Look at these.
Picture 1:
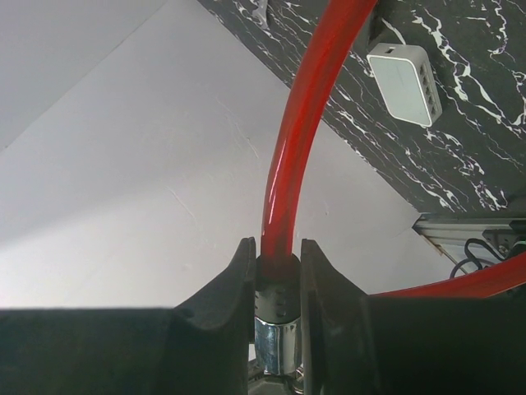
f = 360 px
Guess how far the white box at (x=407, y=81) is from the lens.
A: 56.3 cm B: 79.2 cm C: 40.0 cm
C
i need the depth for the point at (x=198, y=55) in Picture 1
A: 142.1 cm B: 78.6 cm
B
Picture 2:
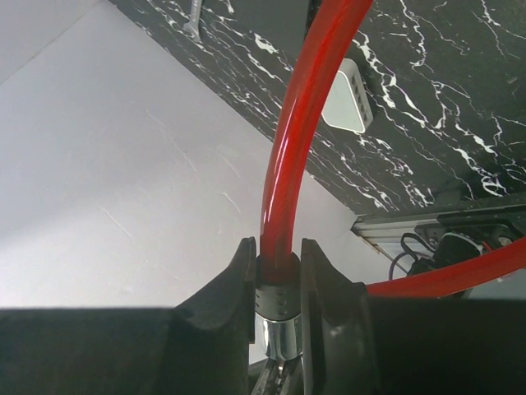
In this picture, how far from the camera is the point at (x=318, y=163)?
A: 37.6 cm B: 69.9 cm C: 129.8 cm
B
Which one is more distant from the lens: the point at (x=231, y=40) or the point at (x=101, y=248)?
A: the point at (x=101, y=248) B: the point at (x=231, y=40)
A
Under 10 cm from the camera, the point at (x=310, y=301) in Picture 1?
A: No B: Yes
B
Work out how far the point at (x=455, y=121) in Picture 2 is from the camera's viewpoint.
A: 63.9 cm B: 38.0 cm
B
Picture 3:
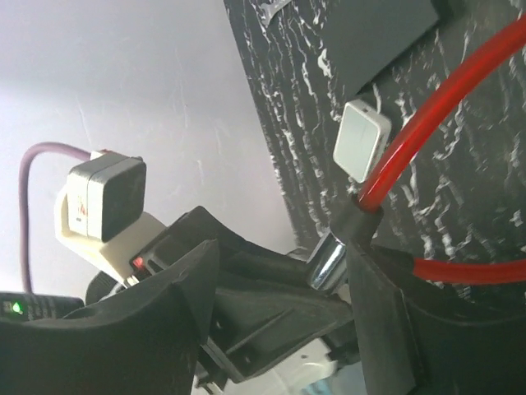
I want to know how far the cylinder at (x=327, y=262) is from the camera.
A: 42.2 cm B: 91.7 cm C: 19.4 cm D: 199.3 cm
C
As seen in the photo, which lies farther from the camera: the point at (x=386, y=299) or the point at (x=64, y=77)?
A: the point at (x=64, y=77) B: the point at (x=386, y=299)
A
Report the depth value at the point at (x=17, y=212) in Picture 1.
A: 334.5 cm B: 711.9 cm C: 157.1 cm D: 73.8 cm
D
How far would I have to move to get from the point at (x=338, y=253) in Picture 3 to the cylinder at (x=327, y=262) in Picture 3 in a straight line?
1.0 cm.
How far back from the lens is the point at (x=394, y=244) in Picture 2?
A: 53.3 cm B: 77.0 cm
B
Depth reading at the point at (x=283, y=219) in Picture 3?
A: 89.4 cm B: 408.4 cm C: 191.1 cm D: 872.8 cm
A
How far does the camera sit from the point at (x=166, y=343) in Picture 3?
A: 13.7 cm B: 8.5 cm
B
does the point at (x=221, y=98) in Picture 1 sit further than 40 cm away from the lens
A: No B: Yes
B
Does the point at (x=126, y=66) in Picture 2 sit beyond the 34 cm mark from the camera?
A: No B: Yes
B
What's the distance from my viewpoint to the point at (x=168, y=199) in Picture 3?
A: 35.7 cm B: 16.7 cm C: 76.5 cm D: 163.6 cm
C
